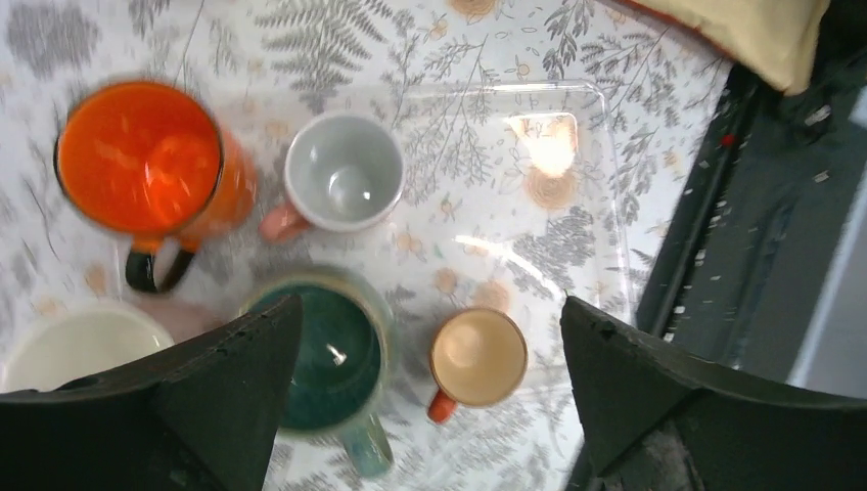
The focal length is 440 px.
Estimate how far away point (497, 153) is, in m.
0.355
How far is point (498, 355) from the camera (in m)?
0.289
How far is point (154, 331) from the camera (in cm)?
21.0
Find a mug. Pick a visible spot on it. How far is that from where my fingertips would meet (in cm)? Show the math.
Where the fingertips would meet: pixel (429, 305), depth ≈ 14.9 cm
Mug: pixel (154, 171), depth ≈ 31.1 cm
Ahead = object depth - fingertip depth = 31.1 - 14.9 = 16.2 cm
Right of the fingertips ≈ -19.8 cm
Down from the fingertips ≈ -7.5 cm
Straight-line distance = √(ahead² + right² + down²) = √(16.2² + (-19.8)² + (-7.5)²) = 26.7 cm
